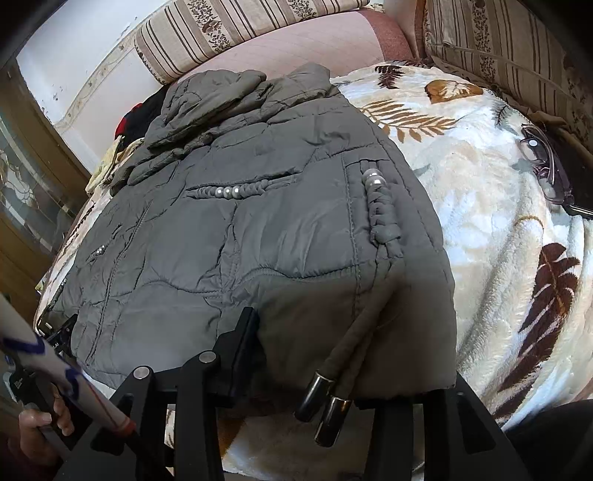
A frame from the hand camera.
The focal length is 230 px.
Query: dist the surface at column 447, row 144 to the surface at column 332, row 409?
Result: About 24.0cm.
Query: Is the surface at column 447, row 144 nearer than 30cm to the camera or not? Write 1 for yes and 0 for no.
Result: 1
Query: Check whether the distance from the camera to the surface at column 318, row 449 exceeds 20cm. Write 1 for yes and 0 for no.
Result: 0
